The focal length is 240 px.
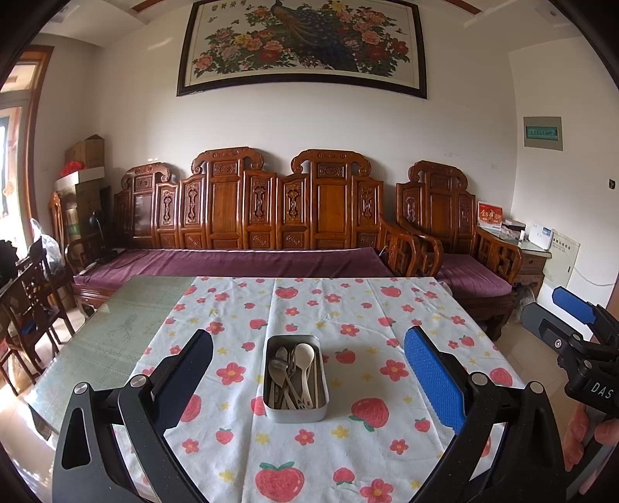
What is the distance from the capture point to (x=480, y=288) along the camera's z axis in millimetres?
1037

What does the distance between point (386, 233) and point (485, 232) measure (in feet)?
2.68

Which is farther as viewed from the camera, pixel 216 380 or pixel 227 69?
pixel 227 69

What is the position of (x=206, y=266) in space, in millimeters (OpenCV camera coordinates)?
(-577, 15, 1256)

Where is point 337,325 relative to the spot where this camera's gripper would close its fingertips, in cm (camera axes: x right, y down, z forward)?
(8.2, 14.4, 53.3)

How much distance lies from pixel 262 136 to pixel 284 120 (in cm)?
17.8

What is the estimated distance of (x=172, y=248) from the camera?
59.16 inches

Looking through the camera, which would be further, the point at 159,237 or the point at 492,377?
the point at 159,237

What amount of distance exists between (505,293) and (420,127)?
1.24 metres

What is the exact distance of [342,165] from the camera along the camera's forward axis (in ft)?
4.71

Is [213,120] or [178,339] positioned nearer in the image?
[178,339]

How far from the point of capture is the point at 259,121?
4.457ft

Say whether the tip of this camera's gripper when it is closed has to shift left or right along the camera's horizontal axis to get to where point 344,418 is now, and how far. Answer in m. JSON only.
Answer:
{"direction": "right", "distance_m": 0.069}

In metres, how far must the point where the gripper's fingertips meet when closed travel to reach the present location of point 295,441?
0.36

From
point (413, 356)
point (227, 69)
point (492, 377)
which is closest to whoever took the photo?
point (413, 356)

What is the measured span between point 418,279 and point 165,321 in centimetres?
97.3

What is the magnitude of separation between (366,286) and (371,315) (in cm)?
19.0

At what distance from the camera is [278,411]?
14.04 inches

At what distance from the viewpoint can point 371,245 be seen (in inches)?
61.10

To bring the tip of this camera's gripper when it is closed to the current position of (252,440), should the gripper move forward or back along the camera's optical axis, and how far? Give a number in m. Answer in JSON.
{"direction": "forward", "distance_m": 0.204}

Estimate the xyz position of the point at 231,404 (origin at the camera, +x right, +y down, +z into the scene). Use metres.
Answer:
(-0.160, 0.288, 0.406)

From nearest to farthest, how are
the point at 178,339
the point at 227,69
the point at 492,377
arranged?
the point at 492,377 → the point at 178,339 → the point at 227,69

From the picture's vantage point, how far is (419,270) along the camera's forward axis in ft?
3.92

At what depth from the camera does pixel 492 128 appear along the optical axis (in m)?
1.30

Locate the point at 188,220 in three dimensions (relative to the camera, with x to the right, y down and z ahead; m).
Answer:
(-0.836, -0.296, 1.487)

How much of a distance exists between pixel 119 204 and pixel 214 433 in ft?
6.30

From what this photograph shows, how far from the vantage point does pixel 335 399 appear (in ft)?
1.42
